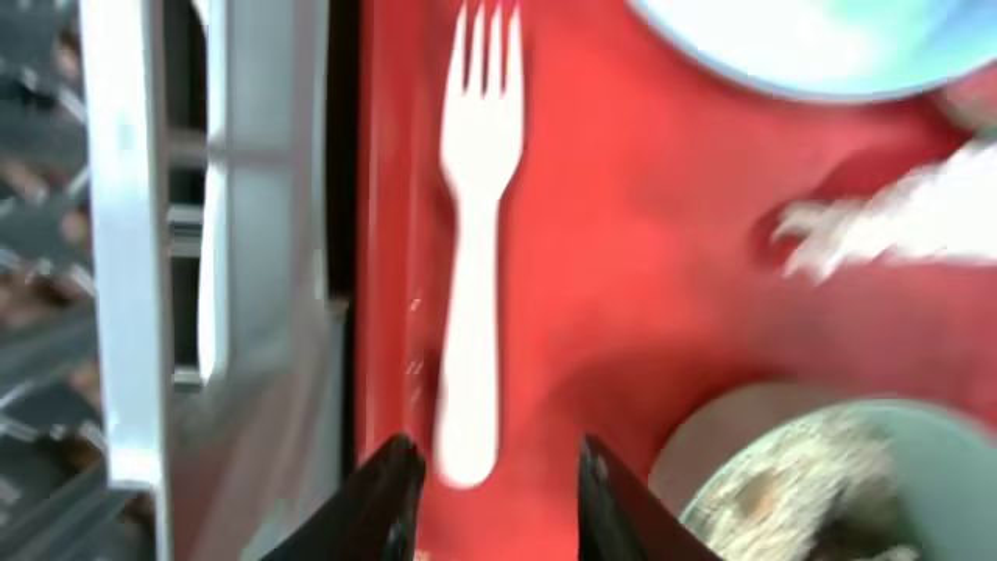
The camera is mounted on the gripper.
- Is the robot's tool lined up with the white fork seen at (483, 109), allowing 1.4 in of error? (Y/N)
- N
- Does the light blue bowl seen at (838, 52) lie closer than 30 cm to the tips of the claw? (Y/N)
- Y
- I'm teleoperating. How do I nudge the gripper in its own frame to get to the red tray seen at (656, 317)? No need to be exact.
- 6 cm to the right, 2 cm down, 9 cm forward
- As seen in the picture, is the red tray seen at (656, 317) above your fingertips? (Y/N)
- Y
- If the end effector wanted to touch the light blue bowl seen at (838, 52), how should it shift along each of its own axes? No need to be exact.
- 11 cm to the right, 7 cm up, 11 cm forward
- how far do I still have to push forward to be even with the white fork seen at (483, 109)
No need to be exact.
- 10 cm
